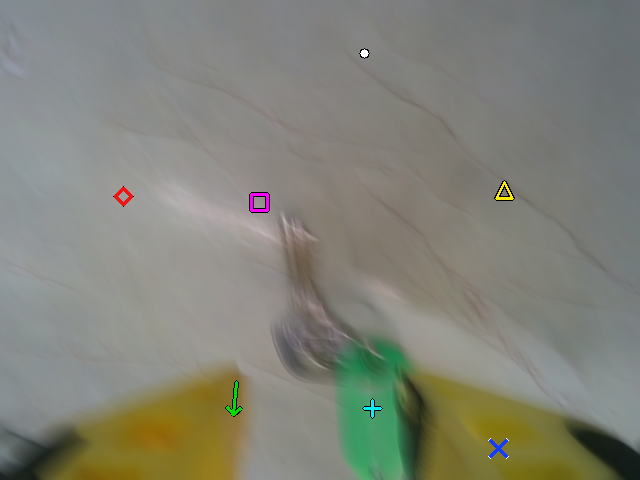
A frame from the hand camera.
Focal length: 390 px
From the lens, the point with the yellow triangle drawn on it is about 9.5cm away.
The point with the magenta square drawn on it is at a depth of 11.0cm.
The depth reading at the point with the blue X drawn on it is 5.8cm.
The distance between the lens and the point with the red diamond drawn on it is 11.9cm.
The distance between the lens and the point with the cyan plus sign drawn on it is 11.2cm.
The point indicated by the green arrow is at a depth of 8.3cm.
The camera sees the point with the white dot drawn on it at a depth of 9.0cm.
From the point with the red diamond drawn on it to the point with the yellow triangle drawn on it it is 10.7cm.
